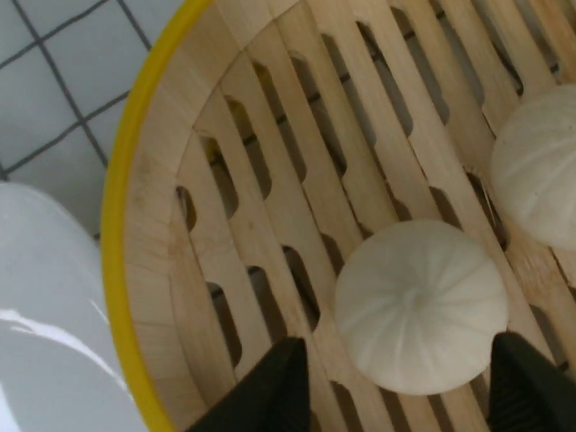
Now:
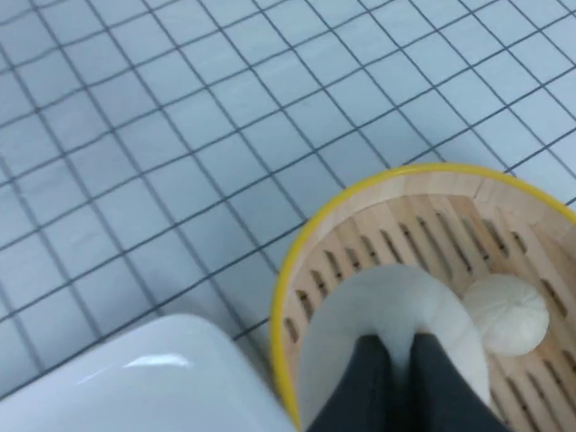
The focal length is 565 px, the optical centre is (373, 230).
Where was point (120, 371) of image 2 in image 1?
out of view
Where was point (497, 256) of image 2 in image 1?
[573, 59]
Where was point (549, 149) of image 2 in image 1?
out of view
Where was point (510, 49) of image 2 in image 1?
out of view
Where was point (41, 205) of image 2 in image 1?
out of view
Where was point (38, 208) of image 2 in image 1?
out of view
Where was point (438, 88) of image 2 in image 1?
out of view
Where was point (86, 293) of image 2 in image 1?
out of view
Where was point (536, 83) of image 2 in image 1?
out of view
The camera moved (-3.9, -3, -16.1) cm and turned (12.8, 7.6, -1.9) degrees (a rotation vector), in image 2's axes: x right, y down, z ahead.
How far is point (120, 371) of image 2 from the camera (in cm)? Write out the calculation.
In image 1: out of view, so can't triangulate
Depth ≈ 36.5 cm
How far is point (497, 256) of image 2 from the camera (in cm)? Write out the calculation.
In image 1: (573, 59)
Lens distortion: small
Without the rotation = (573, 59) rotated by (-12.8, -7.6, 1.9) degrees = (489, 199)
Parallax in y = 199 − 256 = -57 px
Pixels from centre = 199 − 230 = -31 px
Depth = (focal length × move down − pixels from centre × move ahead) ÷ parallax = (565 × (-3) − (-31) × (-16.1)) ÷ (-57) = (-1695 − 499.1) ÷ (-57) = -2194.1 ÷ (-57) = 38.5 cm
